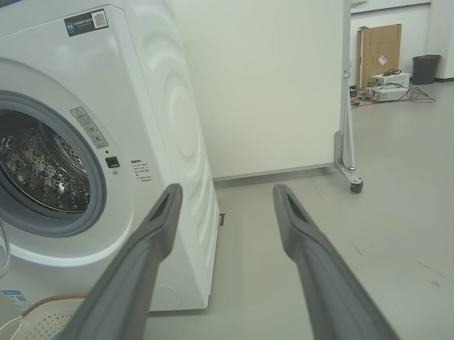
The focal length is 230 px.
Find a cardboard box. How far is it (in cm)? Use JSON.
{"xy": [377, 47], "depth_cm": 237.8}
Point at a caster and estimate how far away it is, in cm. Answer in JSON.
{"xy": [356, 186], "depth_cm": 94.5}
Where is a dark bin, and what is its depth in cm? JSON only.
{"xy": [424, 68], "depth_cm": 222.9}
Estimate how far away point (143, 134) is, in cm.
39.3
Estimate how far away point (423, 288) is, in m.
0.554
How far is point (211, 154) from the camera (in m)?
1.080
